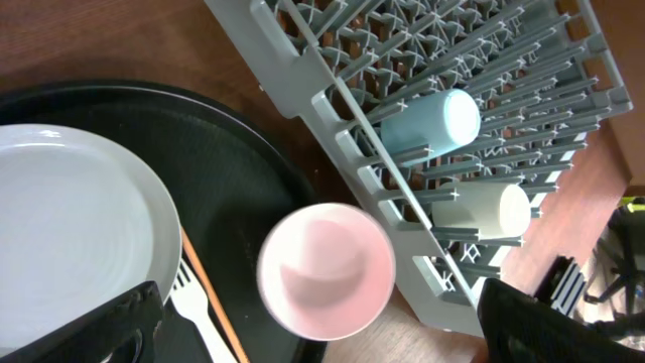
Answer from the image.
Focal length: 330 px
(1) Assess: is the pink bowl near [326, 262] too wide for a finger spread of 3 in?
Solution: yes
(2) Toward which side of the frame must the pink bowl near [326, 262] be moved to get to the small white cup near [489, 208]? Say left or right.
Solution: right
